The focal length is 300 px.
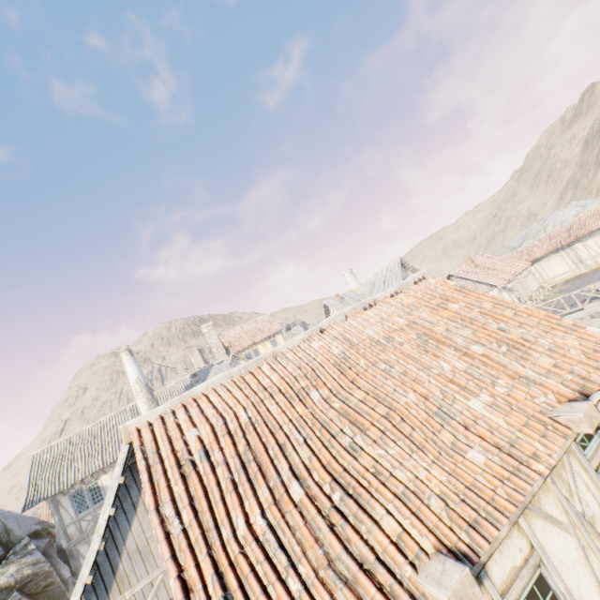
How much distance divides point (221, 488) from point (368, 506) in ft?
6.19

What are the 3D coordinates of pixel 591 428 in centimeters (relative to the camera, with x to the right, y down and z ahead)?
(378, 167, 390)

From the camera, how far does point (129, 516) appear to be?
17.0 feet

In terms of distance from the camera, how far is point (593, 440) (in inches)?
166

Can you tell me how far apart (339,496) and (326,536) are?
0.47m

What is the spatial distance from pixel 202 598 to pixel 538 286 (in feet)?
102

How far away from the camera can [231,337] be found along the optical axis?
36031mm

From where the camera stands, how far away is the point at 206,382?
5.57 metres

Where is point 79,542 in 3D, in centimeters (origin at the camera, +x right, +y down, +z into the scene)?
(-1243, 1364, 1689)

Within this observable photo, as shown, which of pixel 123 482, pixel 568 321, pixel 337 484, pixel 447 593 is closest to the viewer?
pixel 447 593

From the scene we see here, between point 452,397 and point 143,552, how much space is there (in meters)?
5.75

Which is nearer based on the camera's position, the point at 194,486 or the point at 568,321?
the point at 194,486

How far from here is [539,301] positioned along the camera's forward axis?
80.1ft

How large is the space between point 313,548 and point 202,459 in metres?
1.91

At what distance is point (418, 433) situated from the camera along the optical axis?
426cm

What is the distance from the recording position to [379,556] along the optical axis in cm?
316

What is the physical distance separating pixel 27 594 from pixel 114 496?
45.6 ft

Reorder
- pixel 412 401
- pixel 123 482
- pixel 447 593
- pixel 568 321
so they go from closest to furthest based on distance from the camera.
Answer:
pixel 447 593, pixel 412 401, pixel 123 482, pixel 568 321

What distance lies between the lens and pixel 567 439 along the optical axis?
4004mm

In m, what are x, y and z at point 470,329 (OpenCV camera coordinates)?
(3.43, 0.59, 6.04)

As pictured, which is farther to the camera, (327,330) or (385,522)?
(327,330)

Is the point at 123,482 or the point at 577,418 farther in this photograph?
the point at 123,482

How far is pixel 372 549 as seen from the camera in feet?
10.5
